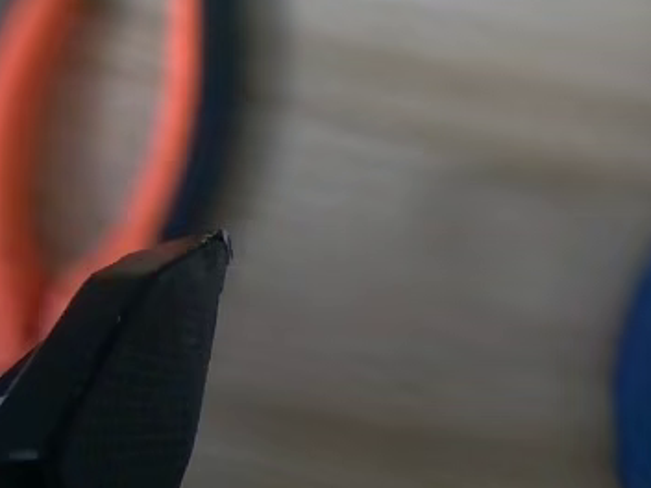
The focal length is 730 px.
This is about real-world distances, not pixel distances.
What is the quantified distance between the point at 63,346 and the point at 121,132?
0.089 m

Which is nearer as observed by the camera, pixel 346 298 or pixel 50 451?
pixel 50 451

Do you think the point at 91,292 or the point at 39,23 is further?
the point at 39,23

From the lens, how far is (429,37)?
158 mm

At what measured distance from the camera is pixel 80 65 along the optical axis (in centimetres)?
15.8

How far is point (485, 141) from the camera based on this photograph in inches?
6.01

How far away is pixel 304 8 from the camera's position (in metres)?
0.161

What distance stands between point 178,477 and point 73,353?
0.077ft

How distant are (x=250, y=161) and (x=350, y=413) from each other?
0.054 meters

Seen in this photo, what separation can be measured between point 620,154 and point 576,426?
5.8 cm

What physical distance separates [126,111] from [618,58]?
0.108m

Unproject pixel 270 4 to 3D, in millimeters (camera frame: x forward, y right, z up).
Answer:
(161, -12, 53)

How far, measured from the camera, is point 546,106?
154 mm

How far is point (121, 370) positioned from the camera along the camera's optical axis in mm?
73

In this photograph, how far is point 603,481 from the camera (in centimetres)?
13.6

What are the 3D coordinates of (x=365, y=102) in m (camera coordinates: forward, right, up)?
(0.156, 0.009, 0.030)

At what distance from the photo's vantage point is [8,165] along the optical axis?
0.485ft

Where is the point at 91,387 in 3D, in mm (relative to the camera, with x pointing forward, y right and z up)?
(68, -20, -13)

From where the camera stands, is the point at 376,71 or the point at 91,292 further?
the point at 376,71

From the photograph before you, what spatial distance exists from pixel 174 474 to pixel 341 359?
6.0 cm

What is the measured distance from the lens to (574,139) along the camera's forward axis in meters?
0.152
